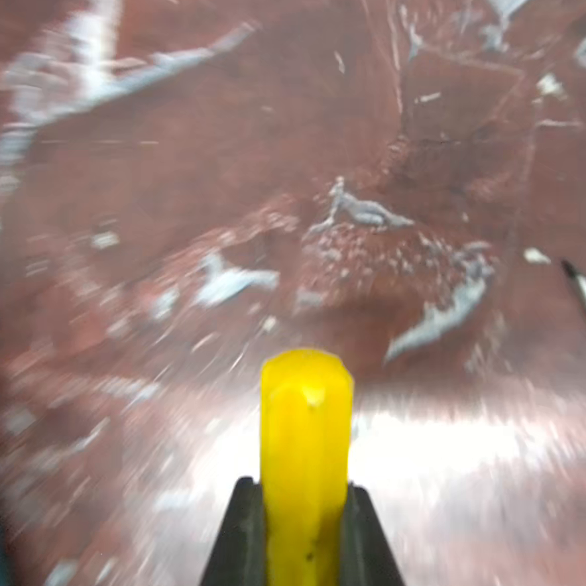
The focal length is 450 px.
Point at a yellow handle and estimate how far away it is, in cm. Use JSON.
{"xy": [307, 384], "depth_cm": 7.5}
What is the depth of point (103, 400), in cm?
14.6
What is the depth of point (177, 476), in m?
0.145
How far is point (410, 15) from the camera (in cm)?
11.4
